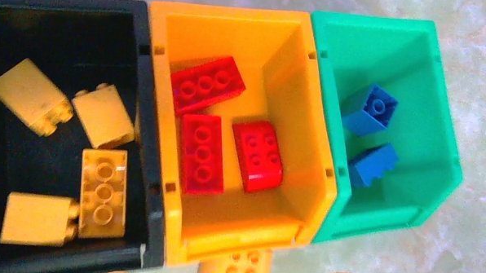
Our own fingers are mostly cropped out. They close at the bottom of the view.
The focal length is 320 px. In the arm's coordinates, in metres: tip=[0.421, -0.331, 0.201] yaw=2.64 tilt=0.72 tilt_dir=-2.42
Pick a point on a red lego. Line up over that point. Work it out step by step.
Red lego: at (209, 83)
Spot straight below the gripper: (176, 241)
Error right in the picture ~ 0.028 m
Error up in the picture ~ 0.130 m
Picture right, in the arm's axes = (cos(yaw), sin(yaw)) = (cos(2.64), sin(2.64)) = (-0.877, 0.481)
Picture up, in the arm's axes = (-sin(yaw), cos(yaw)) = (-0.481, -0.877)
Move = error right * picture right + error up * picture up = 0.028 * (-0.877, 0.481) + 0.130 * (-0.481, -0.877) = (-0.087, -0.101) m
Goal = tip + move = (0.421, -0.331) + (-0.087, -0.101) = (0.334, -0.432) m
Length of the move = sqrt((-0.087)**2 + (-0.101)**2) = 0.133 m
Lined up before moving (within 0.02 m)? 0.133 >= 0.02, so no
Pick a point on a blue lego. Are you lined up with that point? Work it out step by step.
Blue lego: at (367, 111)
Spot straight below the gripper: (176, 241)
Error right in the picture ~ 0.175 m
Error up in the picture ~ 0.115 m
Picture right, in the arm's axes = (cos(yaw), sin(yaw)) = (cos(2.64), sin(2.64)) = (-0.877, 0.481)
Picture up, in the arm's axes = (-sin(yaw), cos(yaw)) = (-0.481, -0.877)
Move = error right * picture right + error up * picture up = 0.175 * (-0.877, 0.481) + 0.115 * (-0.481, -0.877) = (-0.209, -0.017) m
Goal = tip + move = (0.421, -0.331) + (-0.209, -0.017) = (0.212, -0.348) m
Length of the move = sqrt((-0.209)**2 + (-0.017)**2) = 0.210 m
Lined up (within 0.02 m)? 0.210 >= 0.02, so no
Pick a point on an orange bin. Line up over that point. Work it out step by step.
Orange bin: at (271, 46)
Spot straight below the gripper: (176, 241)
Error right in the picture ~ 0.075 m
Error up in the picture ~ 0.160 m
Picture right, in the arm's axes = (cos(yaw), sin(yaw)) = (cos(2.64), sin(2.64)) = (-0.877, 0.481)
Picture up, in the arm's axes = (-sin(yaw), cos(yaw)) = (-0.481, -0.877)
Move = error right * picture right + error up * picture up = 0.075 * (-0.877, 0.481) + 0.160 * (-0.481, -0.877) = (-0.143, -0.104) m
Goal = tip + move = (0.421, -0.331) + (-0.143, -0.104) = (0.278, -0.435) m
Length of the move = sqrt((-0.143)**2 + (-0.104)**2) = 0.177 m
Lined up before moving (within 0.02 m)? 0.177 >= 0.02, so no
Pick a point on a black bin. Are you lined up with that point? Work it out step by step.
Black bin: at (86, 42)
Spot straight below the gripper: (176, 241)
Error right in the picture ~ -0.068 m
Error up in the picture ~ 0.143 m
Picture right, in the arm's axes = (cos(yaw), sin(yaw)) = (cos(2.64), sin(2.64)) = (-0.877, 0.481)
Picture up, in the arm's axes = (-sin(yaw), cos(yaw)) = (-0.481, -0.877)
Move = error right * picture right + error up * picture up = -0.068 * (-0.877, 0.481) + 0.143 * (-0.481, -0.877) = (-0.009, -0.158) m
Goal = tip + move = (0.421, -0.331) + (-0.009, -0.158) = (0.412, -0.489) m
Length of the move = sqrt((-0.009)**2 + (-0.158)**2) = 0.158 m
Lined up (within 0.02 m)? 0.158 >= 0.02, so no
